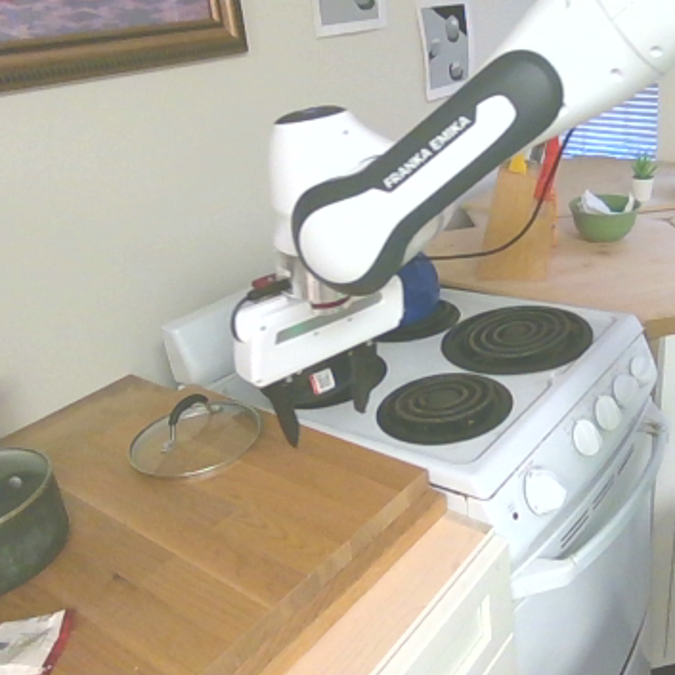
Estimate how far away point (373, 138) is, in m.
0.704
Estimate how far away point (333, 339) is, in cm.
80.7
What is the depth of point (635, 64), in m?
0.557
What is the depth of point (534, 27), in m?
0.559
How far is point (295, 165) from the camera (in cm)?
69.7
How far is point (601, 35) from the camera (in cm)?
54.6
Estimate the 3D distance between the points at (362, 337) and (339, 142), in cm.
23.0
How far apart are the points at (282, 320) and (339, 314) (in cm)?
7.4
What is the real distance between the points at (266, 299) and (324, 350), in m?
0.090
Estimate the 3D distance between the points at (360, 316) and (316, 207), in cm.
22.9
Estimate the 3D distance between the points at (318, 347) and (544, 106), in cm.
36.6
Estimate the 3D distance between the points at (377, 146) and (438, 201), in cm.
14.0
